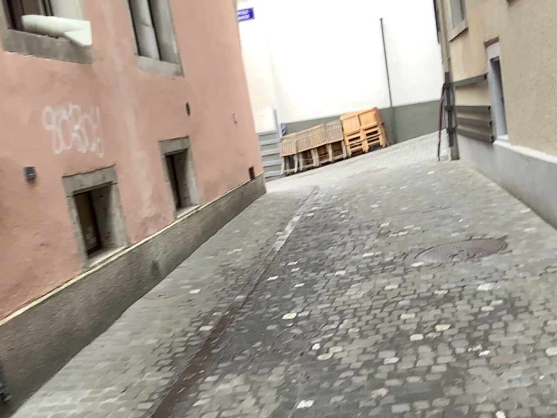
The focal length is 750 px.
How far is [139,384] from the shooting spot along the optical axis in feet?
13.9

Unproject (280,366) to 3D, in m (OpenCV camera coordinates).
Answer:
(0.01, 0.87, 4.14)

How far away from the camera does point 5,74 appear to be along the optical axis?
464 cm

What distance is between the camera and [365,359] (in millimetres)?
3988

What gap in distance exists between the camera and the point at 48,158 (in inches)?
200

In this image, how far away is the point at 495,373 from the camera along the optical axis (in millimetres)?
3455

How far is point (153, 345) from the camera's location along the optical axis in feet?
16.0

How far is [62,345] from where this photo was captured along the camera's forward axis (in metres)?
4.63

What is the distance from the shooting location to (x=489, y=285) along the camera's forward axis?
4.81m

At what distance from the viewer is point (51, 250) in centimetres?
484
